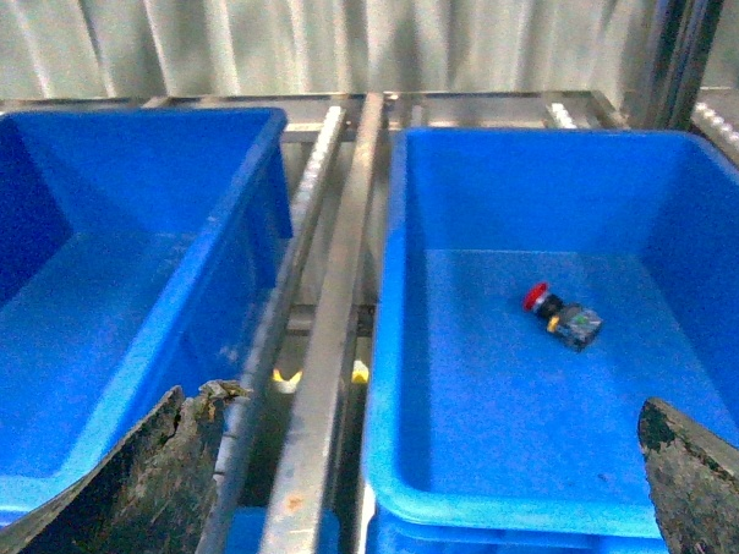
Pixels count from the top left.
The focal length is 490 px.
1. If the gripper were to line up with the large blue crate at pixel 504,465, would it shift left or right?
Right
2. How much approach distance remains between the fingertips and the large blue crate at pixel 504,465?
Roughly 22.1 cm
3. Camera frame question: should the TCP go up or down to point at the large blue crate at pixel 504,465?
Down
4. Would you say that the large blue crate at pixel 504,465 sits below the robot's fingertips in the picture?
Yes
